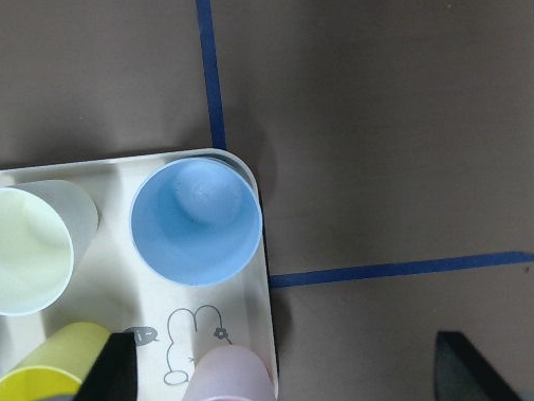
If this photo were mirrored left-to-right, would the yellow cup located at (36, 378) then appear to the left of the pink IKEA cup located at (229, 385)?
No
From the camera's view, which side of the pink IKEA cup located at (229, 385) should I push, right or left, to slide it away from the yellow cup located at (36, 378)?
Left
